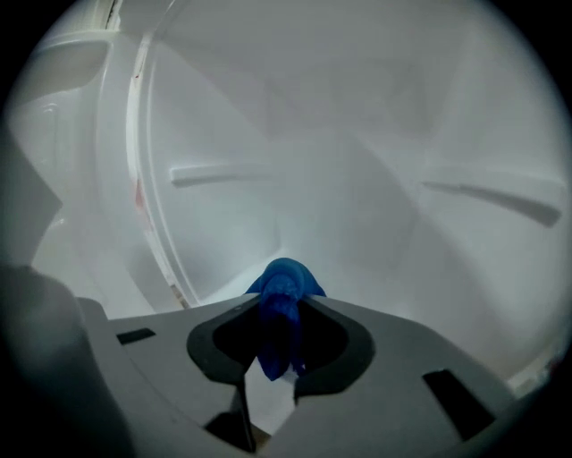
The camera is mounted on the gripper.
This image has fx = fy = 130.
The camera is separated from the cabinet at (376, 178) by 13.4 cm.
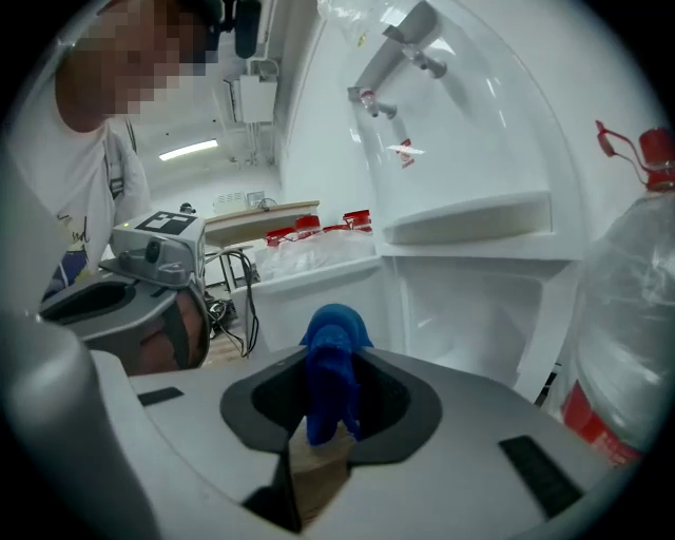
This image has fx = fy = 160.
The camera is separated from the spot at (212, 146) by 253.9 cm.
